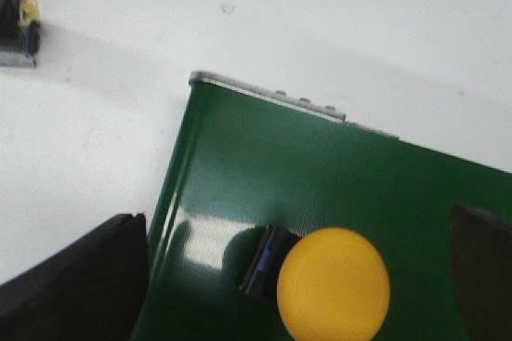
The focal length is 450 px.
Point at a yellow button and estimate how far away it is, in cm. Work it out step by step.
Location: (333, 286)
Edges: (277, 291), (388, 291)
Size in pixels = 388 - 277 = 111 px
Real size ≈ 3.9 cm
Distance = focal length × real size / size in pixels = 450 × 3.9 / 111 = 15.8 cm
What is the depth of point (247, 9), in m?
0.308
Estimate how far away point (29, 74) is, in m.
0.262
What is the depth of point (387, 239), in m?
0.234
